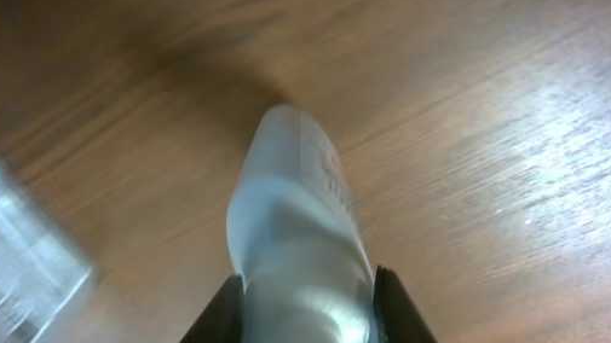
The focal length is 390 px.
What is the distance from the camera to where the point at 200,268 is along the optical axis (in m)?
0.242

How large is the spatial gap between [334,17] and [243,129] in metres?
0.071

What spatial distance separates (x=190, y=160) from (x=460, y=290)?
0.575 ft

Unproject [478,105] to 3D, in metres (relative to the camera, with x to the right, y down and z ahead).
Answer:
(0.084, -0.032, 0.193)

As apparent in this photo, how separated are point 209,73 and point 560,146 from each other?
179 millimetres

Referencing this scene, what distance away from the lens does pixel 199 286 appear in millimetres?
248

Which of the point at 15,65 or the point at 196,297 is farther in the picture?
the point at 196,297

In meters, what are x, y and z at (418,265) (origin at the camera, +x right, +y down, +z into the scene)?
(0.065, 0.054, 0.234)

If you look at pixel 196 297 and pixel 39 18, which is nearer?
pixel 39 18

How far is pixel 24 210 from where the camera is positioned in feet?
0.692

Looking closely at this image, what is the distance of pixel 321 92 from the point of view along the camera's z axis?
0.634ft

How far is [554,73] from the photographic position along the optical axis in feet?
0.608

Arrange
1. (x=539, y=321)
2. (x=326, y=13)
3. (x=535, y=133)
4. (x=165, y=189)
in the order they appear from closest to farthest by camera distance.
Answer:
(x=326, y=13) → (x=535, y=133) → (x=165, y=189) → (x=539, y=321)

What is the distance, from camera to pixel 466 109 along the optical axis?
0.194m

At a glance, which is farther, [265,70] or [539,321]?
[539,321]

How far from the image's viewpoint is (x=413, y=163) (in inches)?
8.16

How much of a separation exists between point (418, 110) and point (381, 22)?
0.047 meters

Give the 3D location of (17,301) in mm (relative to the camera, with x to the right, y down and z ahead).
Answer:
(-136, 61, 181)

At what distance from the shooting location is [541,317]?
0.246 meters

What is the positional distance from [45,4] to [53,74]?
34mm

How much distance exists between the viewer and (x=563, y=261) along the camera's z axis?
22.9cm

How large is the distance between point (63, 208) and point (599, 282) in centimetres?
31.5

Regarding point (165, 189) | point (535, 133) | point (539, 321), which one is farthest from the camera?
point (539, 321)
